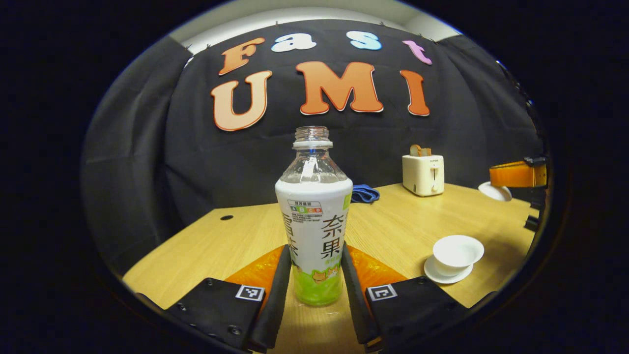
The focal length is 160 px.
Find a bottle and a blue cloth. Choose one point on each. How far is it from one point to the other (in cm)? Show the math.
Bottle: at (313, 186), depth ≈ 8.9 cm
Blue cloth: at (365, 194), depth ≈ 51.8 cm
Gap across the image ≈ 18.5 cm
Depth gap = 51.8 - 8.9 = 42.9 cm
Distance = √(gap across the image² + depth gap²) = √(18.5² + 42.9²) = 46.7 cm
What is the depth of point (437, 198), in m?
0.416
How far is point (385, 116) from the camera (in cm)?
58.1
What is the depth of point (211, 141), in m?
0.551
